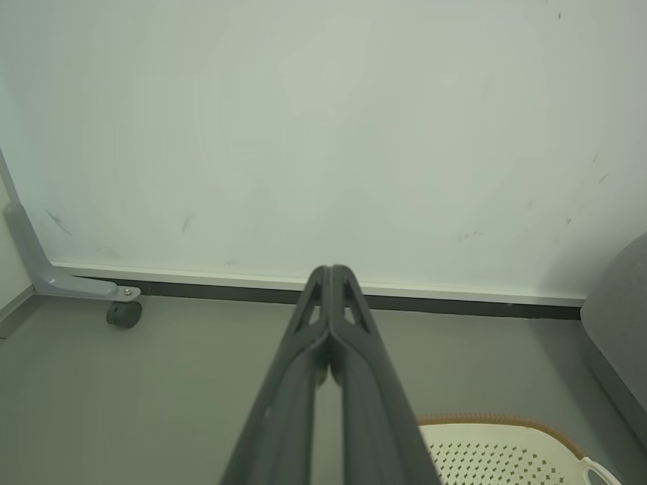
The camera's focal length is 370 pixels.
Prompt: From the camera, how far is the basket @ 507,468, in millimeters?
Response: 477 mm

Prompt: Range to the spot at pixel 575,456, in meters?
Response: 0.417 m

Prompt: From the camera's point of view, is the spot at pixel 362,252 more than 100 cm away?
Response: Nope

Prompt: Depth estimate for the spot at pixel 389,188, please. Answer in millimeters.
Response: 681 mm

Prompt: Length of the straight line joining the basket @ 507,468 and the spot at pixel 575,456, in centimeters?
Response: 9.6 cm

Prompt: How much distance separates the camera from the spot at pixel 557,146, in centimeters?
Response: 63.9 cm

